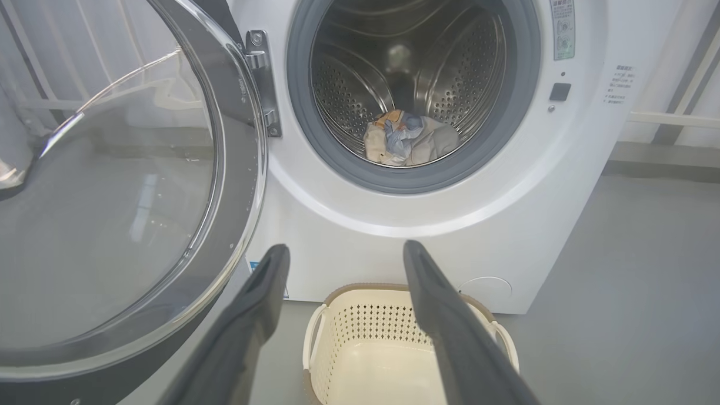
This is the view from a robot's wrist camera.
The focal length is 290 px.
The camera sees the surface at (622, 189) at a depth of 105.0cm.
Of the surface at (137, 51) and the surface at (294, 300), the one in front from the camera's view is the surface at (137, 51).
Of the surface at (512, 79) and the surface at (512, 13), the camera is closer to the surface at (512, 13).
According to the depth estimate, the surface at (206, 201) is 30.8cm from the camera.
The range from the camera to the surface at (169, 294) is 26.1cm.
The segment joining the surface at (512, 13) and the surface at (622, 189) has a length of 109.7cm.
